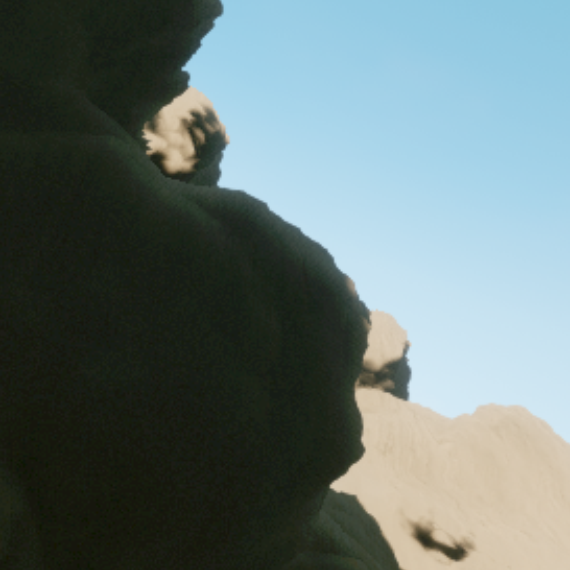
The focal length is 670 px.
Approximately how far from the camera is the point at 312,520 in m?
31.5

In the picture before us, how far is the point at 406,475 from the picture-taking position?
271 ft

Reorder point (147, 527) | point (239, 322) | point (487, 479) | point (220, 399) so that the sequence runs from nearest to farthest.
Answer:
point (147, 527) → point (220, 399) → point (239, 322) → point (487, 479)

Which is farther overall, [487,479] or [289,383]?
[487,479]

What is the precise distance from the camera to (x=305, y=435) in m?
28.5

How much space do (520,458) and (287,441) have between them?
2500 inches

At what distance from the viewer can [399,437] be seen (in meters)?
85.2

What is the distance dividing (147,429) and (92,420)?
76.4 inches

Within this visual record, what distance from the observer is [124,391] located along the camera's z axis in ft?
80.8

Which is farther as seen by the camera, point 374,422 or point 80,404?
point 374,422

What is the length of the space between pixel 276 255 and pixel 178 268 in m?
6.39

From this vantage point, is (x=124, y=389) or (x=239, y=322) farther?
(x=239, y=322)

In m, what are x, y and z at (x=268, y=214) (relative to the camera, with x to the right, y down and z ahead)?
(-1.04, -4.06, 37.33)

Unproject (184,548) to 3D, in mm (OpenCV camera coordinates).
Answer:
(-3792, 9109, 25797)

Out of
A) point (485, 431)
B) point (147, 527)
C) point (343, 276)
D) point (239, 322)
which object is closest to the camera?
point (147, 527)

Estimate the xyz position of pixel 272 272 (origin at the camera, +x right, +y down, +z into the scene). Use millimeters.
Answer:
(-740, -755, 32509)

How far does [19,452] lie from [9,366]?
3001mm

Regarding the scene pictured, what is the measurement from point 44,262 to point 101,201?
357cm

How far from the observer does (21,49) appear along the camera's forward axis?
27.4 meters

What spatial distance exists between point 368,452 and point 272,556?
178ft

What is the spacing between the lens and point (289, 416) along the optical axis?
2828 centimetres

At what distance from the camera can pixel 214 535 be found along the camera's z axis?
2611cm

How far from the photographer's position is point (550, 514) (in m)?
80.2
